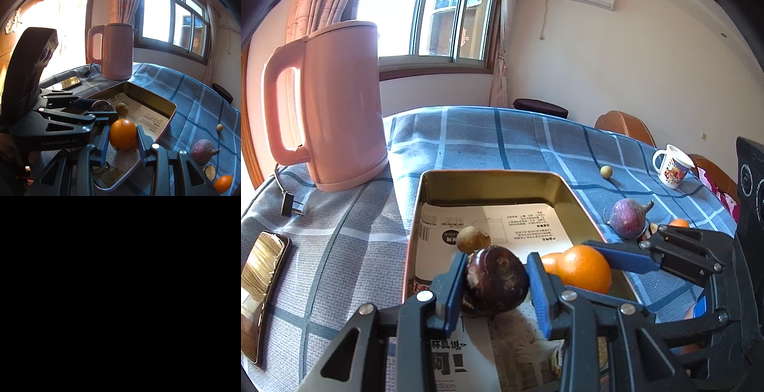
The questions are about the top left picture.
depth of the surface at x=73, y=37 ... 52.8 inches
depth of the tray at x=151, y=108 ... 9.0 inches
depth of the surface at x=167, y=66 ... 48.8 inches
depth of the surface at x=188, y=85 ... 11.5 inches
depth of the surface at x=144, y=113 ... 8.4 inches
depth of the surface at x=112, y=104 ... 9.3 inches
